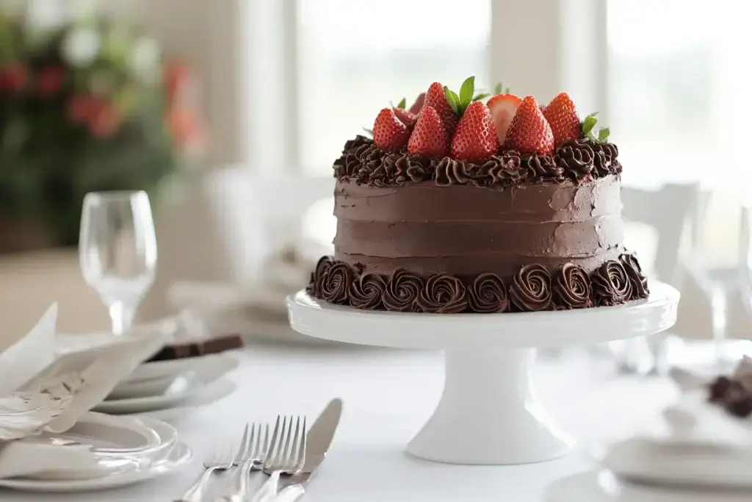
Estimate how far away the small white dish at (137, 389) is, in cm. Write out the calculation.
Edge pixels: (105, 399), (177, 377)
Actual size ≈ 5.4 cm
Size in pixels = sqrt((177 - 105)^2 + (399 - 377)^2) = 75 px
Focal length ≈ 1910 px
Distance from the camera = focal length * actual size / size in pixels = 1910 * 5.4 / 75 = 137.5 cm
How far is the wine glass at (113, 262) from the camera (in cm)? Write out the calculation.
Edge pixels: (114, 191), (121, 335)
Actual size ≈ 11.4 cm
Size in pixels = sqrt((121 - 114)^2 + (335 - 191)^2) = 144 px
Distance from the camera = focal length * actual size / size in pixels = 1910 * 11.4 / 144 = 151.2 cm
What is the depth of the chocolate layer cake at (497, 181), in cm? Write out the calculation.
Edge pixels: (305, 289), (647, 287)
Actual size ≈ 23.8 cm
Size in pixels = sqrt((647 - 305)^2 + (289 - 287)^2) = 342 px
Distance from the camera = focal length * actual size / size in pixels = 1910 * 23.8 / 342 = 132.9 cm
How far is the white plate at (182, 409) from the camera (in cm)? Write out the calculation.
Edge pixels: (153, 417), (236, 384)
Actual size ≈ 6.5 cm
Size in pixels = sqrt((236 - 153)^2 + (417 - 384)^2) = 89 px
Distance from the camera = focal length * actual size / size in pixels = 1910 * 6.5 / 89 = 139.5 cm
